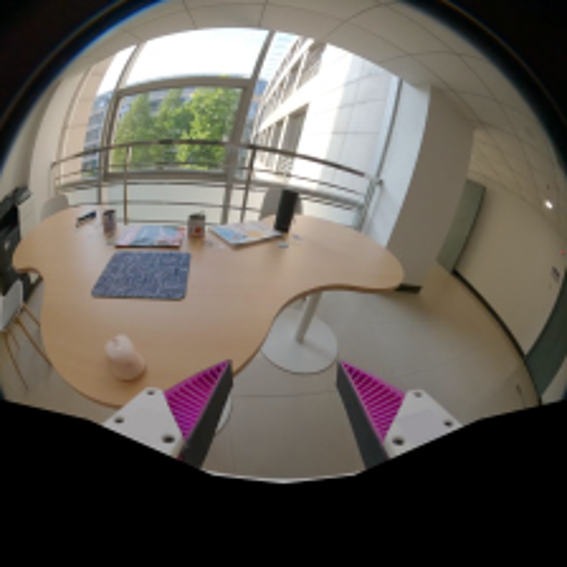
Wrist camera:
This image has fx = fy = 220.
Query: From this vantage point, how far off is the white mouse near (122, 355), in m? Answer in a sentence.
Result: The white mouse near (122, 355) lies at roughly 0.311 m from the camera.
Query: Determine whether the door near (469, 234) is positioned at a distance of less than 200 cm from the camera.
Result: no
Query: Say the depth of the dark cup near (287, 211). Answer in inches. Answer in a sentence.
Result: Relative to the camera, the dark cup near (287, 211) sits at a depth of 40.3 in.
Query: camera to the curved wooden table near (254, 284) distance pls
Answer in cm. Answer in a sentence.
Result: The curved wooden table near (254, 284) appears at a camera distance of 66.0 cm.
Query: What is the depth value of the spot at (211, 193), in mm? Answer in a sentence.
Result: Relative to the camera, the spot at (211, 193) sits at a depth of 2016 mm.
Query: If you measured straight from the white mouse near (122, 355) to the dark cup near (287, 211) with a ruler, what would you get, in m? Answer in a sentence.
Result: The distance separating the white mouse near (122, 355) and the dark cup near (287, 211) is roughly 0.914 m.
